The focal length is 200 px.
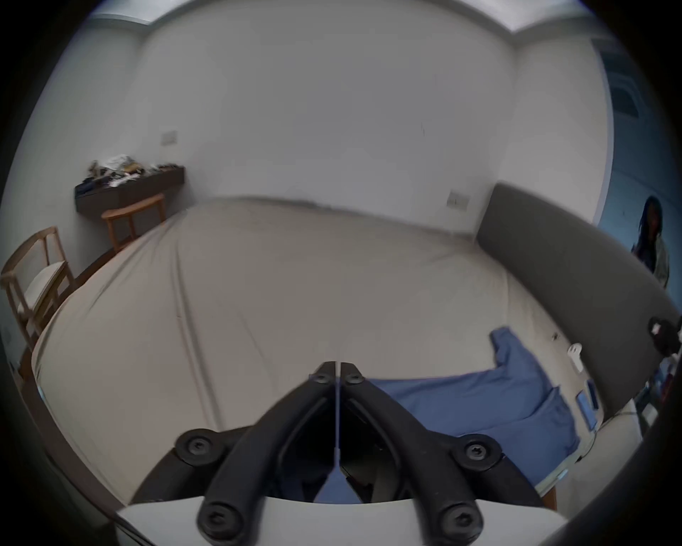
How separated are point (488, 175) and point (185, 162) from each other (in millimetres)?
2202

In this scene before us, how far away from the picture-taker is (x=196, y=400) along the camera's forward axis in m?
0.24

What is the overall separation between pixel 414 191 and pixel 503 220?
639 mm

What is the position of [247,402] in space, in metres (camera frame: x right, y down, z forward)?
(-0.154, 0.211, 0.267)

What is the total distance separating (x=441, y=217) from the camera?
1295 millimetres

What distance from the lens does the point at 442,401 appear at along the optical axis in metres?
0.31

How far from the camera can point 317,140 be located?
104.5 centimetres

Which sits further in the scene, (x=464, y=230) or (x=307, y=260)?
(x=464, y=230)

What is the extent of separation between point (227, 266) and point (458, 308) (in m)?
0.74

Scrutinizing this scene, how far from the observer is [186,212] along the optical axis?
3.013ft

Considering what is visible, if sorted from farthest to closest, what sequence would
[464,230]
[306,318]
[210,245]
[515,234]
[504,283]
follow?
[464,230] > [515,234] > [504,283] > [210,245] > [306,318]

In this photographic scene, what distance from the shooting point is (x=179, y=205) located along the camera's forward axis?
122.6 cm

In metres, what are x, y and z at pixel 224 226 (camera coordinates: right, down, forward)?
(-0.534, -0.219, 0.809)

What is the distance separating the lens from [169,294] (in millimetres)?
411

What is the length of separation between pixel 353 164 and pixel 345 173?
76 millimetres

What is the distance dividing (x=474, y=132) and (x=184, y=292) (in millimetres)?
1725

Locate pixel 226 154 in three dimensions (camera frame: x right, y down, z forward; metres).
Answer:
(-0.767, -0.802, 1.055)

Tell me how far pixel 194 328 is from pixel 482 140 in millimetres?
1759

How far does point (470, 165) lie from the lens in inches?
42.11

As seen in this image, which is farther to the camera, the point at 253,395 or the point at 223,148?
the point at 223,148

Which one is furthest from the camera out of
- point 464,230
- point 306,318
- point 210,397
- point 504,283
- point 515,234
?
point 464,230

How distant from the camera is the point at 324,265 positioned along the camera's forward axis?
662 millimetres

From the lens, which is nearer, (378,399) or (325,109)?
(378,399)
